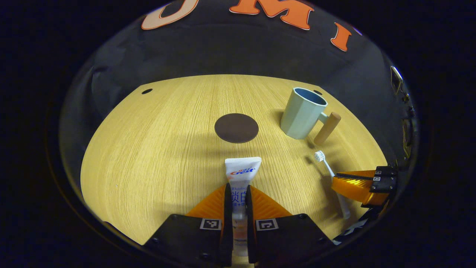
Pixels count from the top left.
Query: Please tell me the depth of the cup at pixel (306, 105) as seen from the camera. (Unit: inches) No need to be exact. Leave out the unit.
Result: 8
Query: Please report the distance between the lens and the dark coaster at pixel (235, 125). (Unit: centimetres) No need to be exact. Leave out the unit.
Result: 28
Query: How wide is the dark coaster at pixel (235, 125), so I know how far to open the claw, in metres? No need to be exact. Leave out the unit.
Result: 0.10
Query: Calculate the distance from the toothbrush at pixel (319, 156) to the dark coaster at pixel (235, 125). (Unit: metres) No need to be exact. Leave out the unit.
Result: 0.20
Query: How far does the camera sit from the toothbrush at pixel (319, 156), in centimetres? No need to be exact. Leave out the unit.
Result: 19
